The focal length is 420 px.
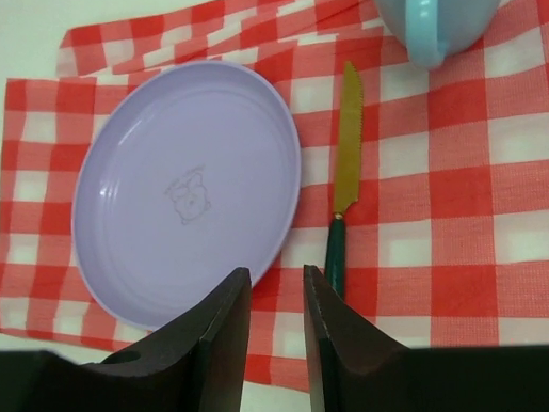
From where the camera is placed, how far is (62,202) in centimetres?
36.9

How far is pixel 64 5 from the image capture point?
483 millimetres

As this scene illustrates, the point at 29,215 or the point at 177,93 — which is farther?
the point at 29,215

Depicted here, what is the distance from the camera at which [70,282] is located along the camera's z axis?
1.135 feet

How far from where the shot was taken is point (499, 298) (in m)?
0.208

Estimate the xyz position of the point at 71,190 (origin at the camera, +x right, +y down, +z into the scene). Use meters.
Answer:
(-0.175, -0.013, 0.371)

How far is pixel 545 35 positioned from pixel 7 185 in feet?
1.393

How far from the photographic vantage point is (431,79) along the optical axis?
265 millimetres

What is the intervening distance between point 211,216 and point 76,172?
14.8cm

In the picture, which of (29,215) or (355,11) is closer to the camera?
(355,11)

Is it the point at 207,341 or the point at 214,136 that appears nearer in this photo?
the point at 207,341

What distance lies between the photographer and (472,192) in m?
0.233

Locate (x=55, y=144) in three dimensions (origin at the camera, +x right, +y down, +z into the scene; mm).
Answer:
(-194, -54, 383)

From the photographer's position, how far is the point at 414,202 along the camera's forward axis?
0.811 ft

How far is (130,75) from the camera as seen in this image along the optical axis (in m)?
0.382

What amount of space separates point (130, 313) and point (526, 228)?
25.6 centimetres

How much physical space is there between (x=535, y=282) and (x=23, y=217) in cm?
38.9

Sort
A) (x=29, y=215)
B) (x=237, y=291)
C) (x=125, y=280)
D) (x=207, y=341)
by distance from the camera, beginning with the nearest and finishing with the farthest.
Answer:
(x=207, y=341) < (x=237, y=291) < (x=125, y=280) < (x=29, y=215)

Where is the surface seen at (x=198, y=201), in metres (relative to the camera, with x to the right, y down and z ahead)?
(-0.056, -0.003, 0.317)

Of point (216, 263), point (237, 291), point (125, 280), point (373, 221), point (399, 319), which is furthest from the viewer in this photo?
point (125, 280)

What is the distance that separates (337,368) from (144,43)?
395 millimetres

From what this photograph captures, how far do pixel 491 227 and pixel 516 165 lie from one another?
0.121 feet

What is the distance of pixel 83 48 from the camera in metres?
0.410
